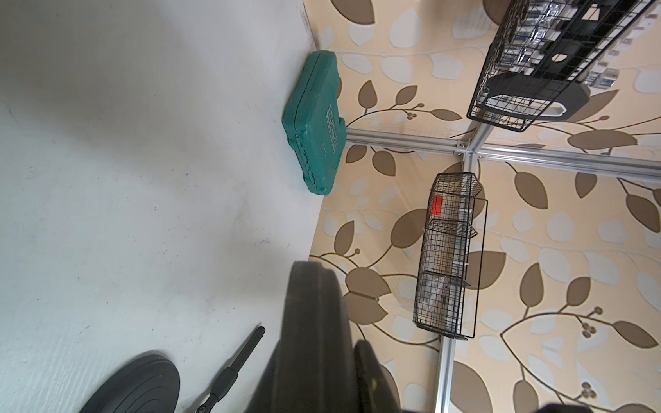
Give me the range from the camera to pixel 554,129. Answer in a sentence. The depth is 0.669m.
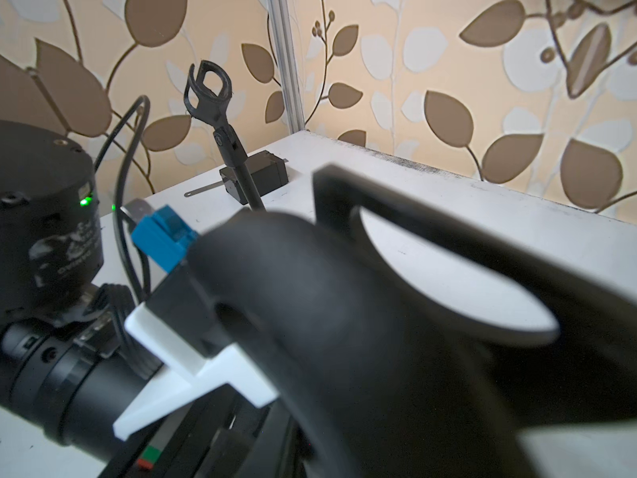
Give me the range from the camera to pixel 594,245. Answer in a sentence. The depth is 0.318m.
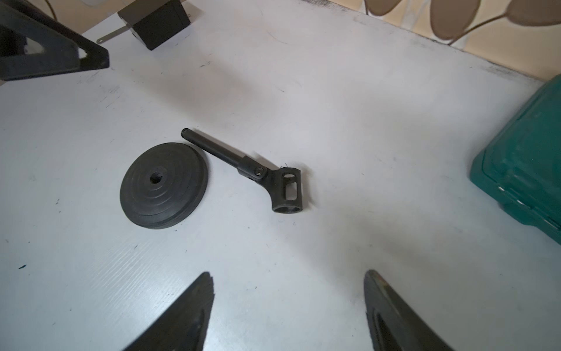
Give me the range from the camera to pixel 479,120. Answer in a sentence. The depth is 0.265m.
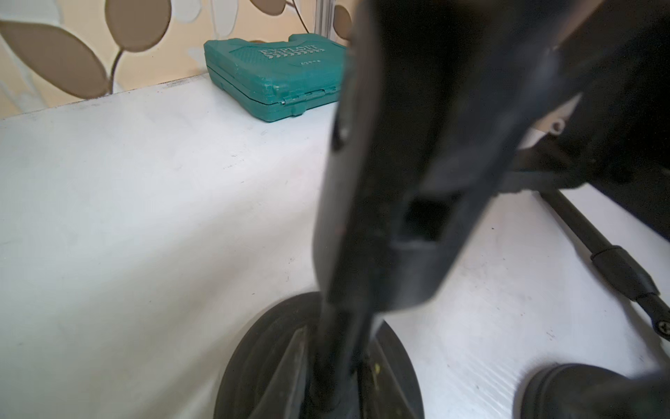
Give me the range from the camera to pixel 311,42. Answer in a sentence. The depth is 0.446m.
